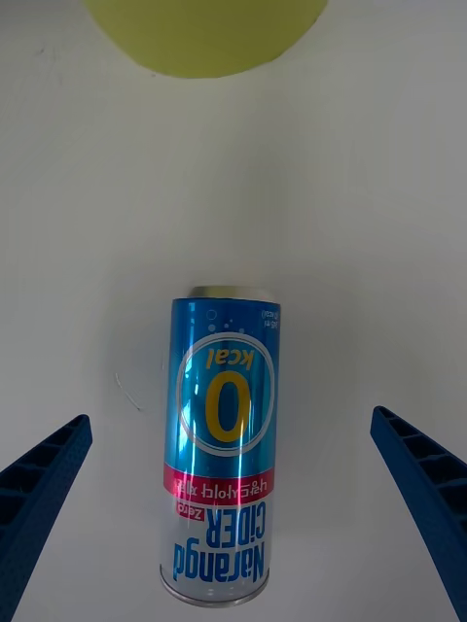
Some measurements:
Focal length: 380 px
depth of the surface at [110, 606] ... 210mm
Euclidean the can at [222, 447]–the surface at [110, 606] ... 134mm
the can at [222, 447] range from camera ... 160mm
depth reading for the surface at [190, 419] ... 162mm
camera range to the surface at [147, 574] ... 209mm
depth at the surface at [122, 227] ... 222mm
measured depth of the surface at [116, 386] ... 217mm
